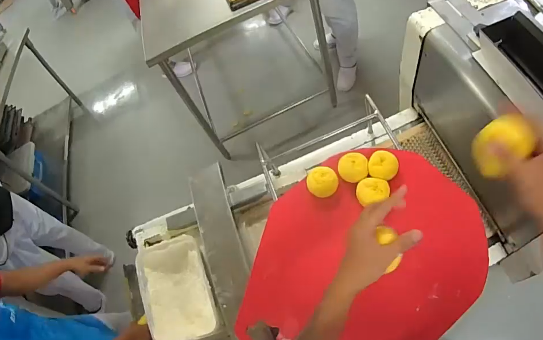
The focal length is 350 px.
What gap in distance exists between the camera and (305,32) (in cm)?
189.2

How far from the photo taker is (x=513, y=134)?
12.93 inches

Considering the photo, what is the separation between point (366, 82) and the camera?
6.714 ft

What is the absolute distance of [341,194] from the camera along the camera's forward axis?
2.155 feet

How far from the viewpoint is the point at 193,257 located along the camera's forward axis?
0.773 m

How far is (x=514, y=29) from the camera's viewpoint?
1.867 feet

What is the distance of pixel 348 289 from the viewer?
0.444 metres

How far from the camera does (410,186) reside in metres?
0.599

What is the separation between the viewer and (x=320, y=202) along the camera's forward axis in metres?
0.668
